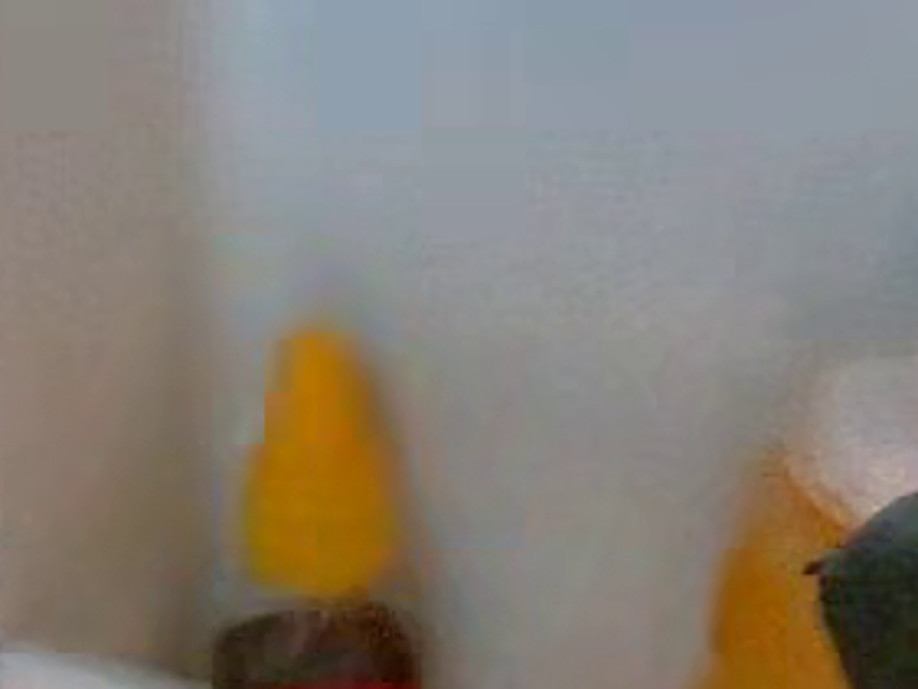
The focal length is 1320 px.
The estimated length of the yellow cap at pixel (321, 488) is 54 mm.
Measured from the camera, the yellow cap at pixel (321, 488) is 259 mm away.
To fit around the yellow cap at pixel (321, 488), the fingers should spread 28 mm.
The yellow cap at pixel (321, 488) and the sauce bottle at pixel (328, 651) are 37 mm apart.
